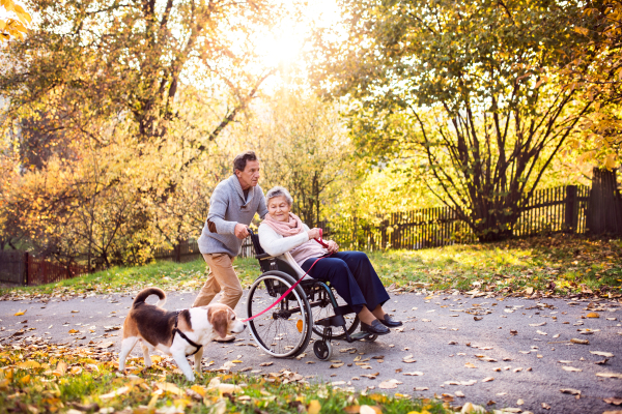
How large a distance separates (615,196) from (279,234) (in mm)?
11608

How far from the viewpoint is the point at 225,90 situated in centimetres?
1655

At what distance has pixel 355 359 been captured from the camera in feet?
13.0

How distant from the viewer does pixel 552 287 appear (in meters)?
6.29

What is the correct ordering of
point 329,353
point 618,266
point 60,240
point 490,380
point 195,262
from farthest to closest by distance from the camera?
1. point 60,240
2. point 195,262
3. point 618,266
4. point 329,353
5. point 490,380

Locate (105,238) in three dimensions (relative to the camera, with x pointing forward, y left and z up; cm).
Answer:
(1413, 640, -98)

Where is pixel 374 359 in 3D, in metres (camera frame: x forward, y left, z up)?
(3.94, -0.55, -1.32)

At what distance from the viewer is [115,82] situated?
13094 mm

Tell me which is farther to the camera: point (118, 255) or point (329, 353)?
point (118, 255)

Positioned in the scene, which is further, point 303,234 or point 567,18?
point 567,18

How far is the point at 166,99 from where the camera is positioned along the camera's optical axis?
15.8m

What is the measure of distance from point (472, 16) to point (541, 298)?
264 inches

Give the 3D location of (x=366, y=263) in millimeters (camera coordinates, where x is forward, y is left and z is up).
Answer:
(4297, -524, -534)

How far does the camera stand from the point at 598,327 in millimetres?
4469

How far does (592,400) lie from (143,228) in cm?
1308

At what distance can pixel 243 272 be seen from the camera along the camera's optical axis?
10.3 meters

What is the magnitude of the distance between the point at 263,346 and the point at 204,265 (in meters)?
8.26

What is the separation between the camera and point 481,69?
10391 mm

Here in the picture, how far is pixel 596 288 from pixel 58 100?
15.4 m

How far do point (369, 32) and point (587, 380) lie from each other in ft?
33.3

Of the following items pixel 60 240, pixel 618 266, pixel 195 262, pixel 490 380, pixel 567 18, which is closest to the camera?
pixel 490 380

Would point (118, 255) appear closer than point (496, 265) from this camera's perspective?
No

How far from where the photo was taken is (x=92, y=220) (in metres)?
13.2
